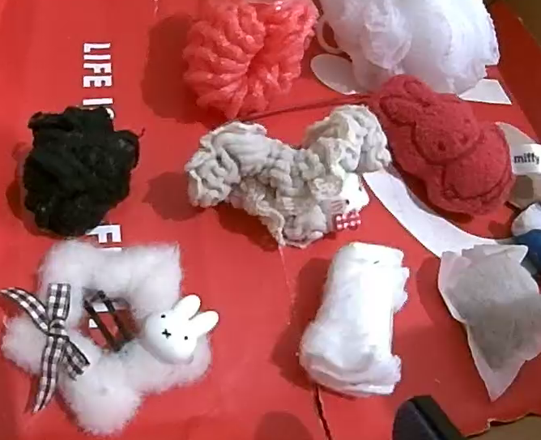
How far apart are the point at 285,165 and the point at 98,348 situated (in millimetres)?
80

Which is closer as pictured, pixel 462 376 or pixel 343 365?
pixel 343 365

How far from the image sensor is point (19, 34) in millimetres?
198

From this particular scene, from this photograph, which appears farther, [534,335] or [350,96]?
[350,96]

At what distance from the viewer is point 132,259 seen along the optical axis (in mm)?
150

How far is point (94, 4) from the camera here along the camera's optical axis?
0.23 m

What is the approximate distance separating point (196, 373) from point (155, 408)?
16 millimetres

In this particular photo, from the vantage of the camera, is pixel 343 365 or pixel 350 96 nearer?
pixel 343 365

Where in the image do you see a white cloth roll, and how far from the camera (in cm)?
(354,321), 14.8 cm

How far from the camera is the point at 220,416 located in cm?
14.0

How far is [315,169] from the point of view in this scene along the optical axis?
154 millimetres

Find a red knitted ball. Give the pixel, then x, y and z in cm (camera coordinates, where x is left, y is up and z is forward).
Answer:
(443,155), at (-7.1, 2.7, 19.4)

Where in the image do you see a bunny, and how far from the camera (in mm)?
(107, 337), 135 mm

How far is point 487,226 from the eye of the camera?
0.21 metres

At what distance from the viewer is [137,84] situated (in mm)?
208

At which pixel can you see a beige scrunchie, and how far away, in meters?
(285,175), 0.158 meters

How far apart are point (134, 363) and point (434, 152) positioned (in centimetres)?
14.1

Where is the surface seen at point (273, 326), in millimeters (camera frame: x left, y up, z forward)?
(-1, -35, 162)

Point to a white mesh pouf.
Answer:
(411,17)

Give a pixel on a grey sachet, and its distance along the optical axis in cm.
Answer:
(504, 313), 17.5 cm

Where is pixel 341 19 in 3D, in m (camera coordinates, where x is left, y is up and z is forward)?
(-0.036, 0.093, 0.219)

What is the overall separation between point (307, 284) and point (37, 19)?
18.3 centimetres

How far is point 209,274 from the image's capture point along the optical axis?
166 mm
